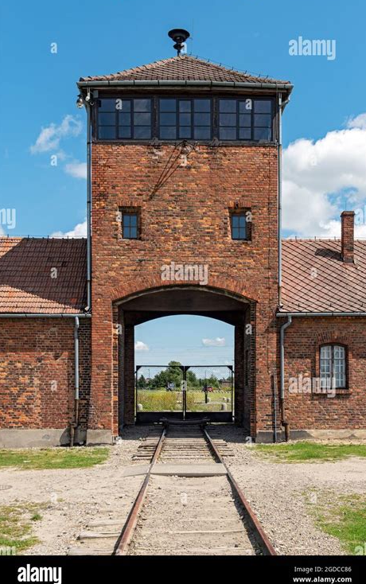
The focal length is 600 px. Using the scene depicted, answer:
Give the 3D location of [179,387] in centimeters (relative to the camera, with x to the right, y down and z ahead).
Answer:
(-26, 697, 4329)

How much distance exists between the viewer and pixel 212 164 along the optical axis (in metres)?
17.5

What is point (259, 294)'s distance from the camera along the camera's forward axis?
57.3ft

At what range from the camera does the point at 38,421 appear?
16.9 meters

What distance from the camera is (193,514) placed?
8593mm

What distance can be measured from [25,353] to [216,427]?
7.71m

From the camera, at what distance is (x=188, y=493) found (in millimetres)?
10162

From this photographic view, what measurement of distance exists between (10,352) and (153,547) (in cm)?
1119

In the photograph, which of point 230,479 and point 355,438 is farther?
point 355,438

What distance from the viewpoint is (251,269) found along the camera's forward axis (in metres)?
17.5

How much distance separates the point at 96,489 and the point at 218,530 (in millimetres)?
3667

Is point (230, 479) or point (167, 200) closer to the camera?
point (230, 479)

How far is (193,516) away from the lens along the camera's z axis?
8452 millimetres

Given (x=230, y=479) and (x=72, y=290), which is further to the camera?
(x=72, y=290)

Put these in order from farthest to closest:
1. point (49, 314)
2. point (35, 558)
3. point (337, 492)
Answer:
point (49, 314) → point (337, 492) → point (35, 558)

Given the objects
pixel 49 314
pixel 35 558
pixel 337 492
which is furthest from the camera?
pixel 49 314

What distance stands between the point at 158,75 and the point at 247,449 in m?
11.1

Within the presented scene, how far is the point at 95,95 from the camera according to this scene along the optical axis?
17350 millimetres

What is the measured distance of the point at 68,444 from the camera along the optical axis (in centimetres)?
1683

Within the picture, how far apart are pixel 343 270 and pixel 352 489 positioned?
1042 centimetres

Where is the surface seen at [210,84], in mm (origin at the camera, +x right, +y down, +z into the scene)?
(791, -5973, 17186)

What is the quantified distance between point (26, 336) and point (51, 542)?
33.9 ft

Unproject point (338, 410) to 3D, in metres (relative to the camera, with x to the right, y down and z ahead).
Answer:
(4.57, 3.47, 17.48)
